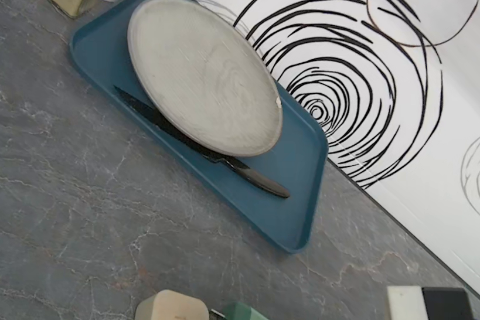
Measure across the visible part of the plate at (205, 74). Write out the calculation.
True span ~ 20.1 cm
Edges: (140, 4), (268, 151)
Apparent span = sqrt((268 - 140)**2 + (151 - 4)**2) = 195 px
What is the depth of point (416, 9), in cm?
46.1
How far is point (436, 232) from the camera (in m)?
0.63
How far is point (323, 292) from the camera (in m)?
0.41
